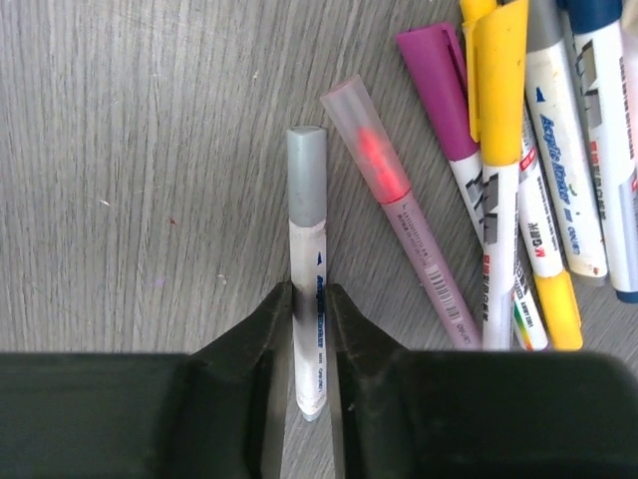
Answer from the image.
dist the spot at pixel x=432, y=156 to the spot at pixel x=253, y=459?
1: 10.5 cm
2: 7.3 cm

1

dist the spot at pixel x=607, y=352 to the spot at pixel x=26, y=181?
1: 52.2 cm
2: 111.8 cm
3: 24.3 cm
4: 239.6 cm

3

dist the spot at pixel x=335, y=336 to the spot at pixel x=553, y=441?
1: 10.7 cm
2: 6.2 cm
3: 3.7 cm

2

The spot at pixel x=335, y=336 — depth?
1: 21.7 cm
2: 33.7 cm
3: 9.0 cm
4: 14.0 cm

3

